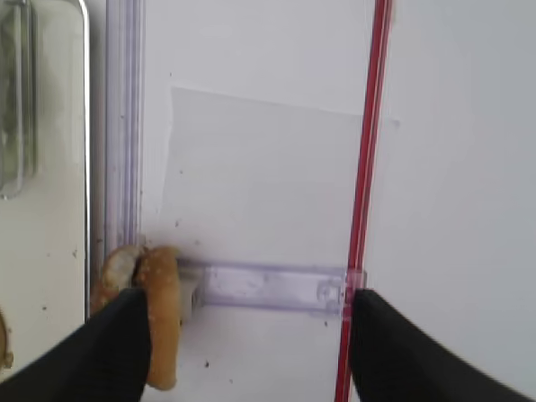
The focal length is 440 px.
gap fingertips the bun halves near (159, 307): 0.131 meters
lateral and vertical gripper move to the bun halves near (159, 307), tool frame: left 0.049 meters and down 0.066 meters
